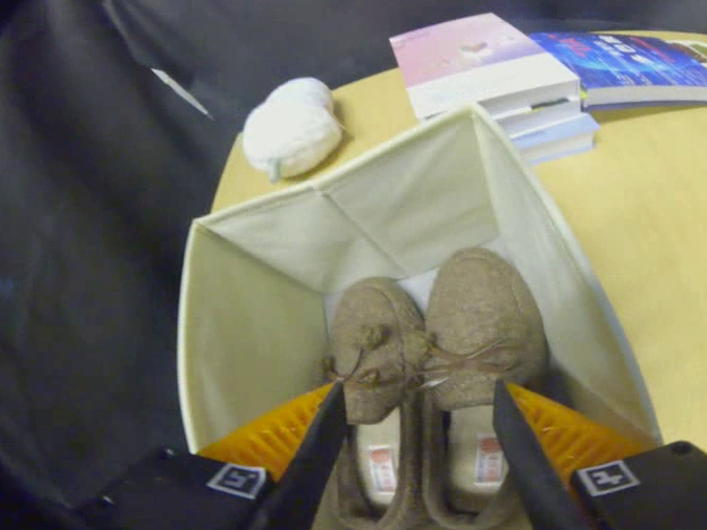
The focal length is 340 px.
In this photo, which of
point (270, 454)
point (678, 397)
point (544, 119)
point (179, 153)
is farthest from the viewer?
point (179, 153)

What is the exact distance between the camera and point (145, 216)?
58.6cm

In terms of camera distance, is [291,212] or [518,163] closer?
[518,163]

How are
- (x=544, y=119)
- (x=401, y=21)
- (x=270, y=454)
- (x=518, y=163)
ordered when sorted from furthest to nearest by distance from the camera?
1. (x=401, y=21)
2. (x=544, y=119)
3. (x=518, y=163)
4. (x=270, y=454)

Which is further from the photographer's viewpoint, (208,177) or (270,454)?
(208,177)

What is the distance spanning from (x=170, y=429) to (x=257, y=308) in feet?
1.556

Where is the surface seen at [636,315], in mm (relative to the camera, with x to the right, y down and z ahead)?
(216, 47, 199)

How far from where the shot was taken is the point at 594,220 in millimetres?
249

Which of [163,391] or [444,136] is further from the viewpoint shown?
[163,391]

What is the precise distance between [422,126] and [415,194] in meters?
0.054

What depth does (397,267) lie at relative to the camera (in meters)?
0.275

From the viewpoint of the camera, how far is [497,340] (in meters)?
0.185

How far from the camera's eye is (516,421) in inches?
3.73

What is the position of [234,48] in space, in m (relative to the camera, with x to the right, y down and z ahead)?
(-0.279, -0.497, 0.546)

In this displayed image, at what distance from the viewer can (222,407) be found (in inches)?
7.22

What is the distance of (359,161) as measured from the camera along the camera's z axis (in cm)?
17.2

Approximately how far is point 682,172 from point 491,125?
0.279 meters

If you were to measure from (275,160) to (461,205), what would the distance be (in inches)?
11.19

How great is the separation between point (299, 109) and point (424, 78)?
0.166 metres

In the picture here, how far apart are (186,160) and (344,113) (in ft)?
1.301

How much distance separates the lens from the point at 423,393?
0.197m

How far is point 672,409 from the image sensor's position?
0.494 feet

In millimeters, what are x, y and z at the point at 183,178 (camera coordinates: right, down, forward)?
(-380, -207, 666)
